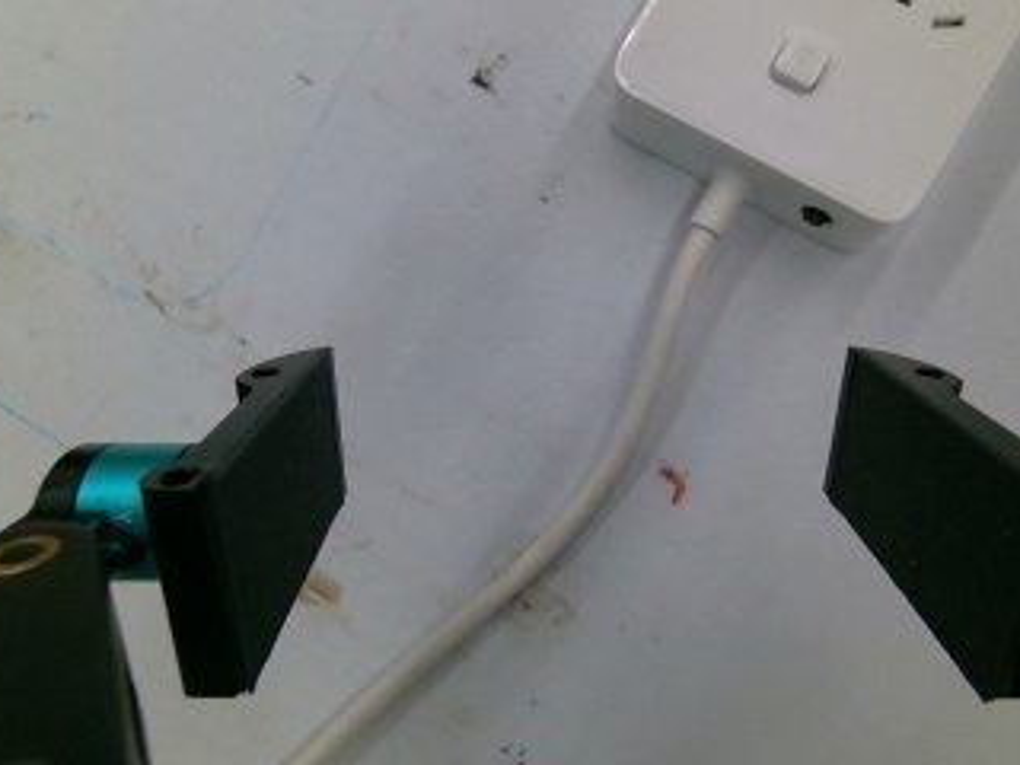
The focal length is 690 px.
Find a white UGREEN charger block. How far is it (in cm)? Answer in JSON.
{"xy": [814, 90], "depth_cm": 17.6}
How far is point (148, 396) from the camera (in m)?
0.22
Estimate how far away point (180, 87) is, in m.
0.23
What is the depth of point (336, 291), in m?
0.22
